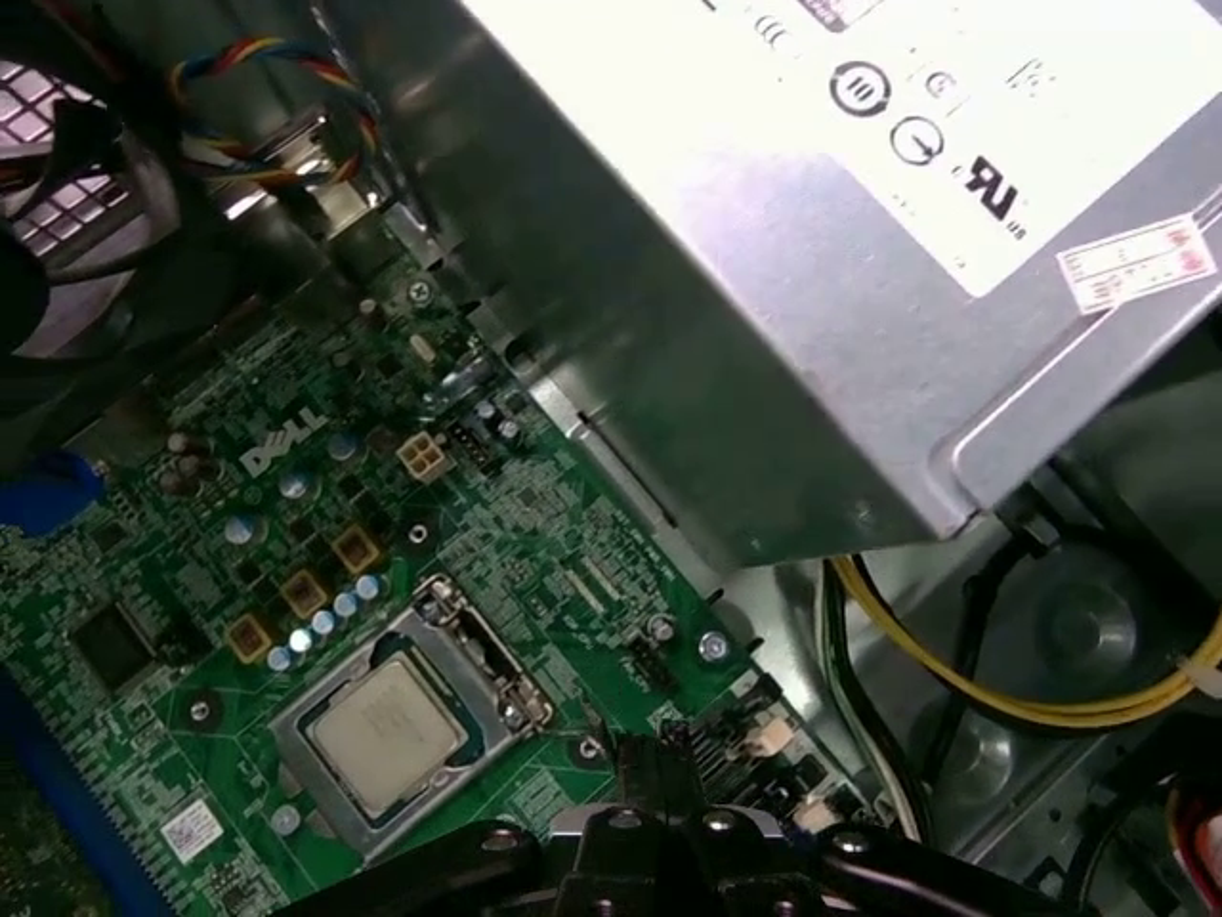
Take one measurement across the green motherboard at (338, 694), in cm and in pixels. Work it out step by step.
Actual span ≈ 15.9 cm
Opposite edges: (128, 841), (617, 500)
Span in the image = √((617 − 128)² + (841 − 500)²) = 596 px
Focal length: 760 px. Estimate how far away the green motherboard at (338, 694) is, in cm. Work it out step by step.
Distance from the camera = focal length × actual span / span in the image = 760 × 15.9 / 596 = 20.3 cm
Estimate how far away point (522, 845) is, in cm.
9.8
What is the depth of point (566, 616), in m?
0.210
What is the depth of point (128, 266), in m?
0.154
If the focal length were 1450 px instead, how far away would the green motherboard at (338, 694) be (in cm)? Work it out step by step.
Distance from the camera = focal length × actual span / span in the image = 1450 × 15.9 / 596 = 38.7 cm
